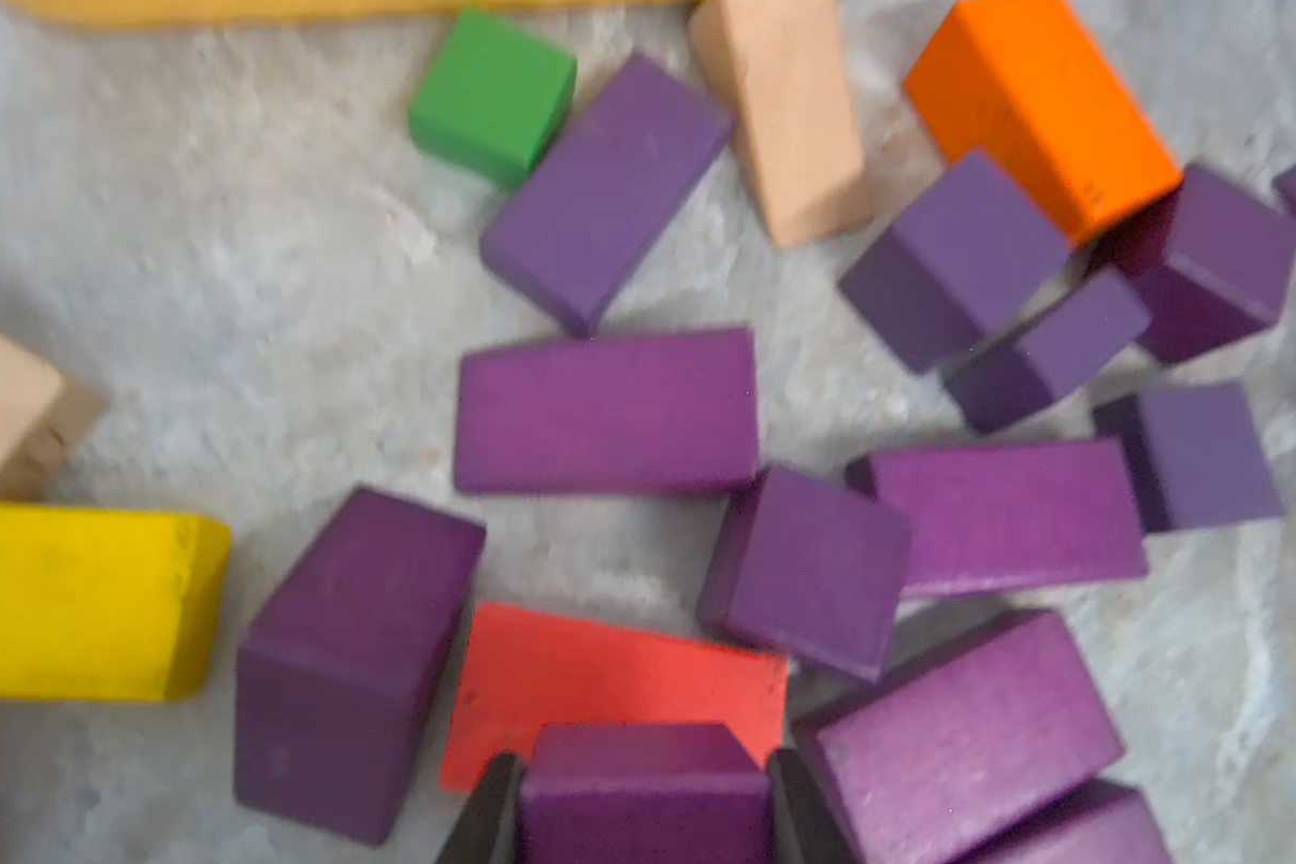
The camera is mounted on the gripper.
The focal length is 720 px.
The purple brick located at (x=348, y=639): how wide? 3.0 cm
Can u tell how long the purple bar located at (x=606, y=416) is 6.2 cm
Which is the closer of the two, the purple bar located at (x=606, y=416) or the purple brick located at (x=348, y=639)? the purple brick
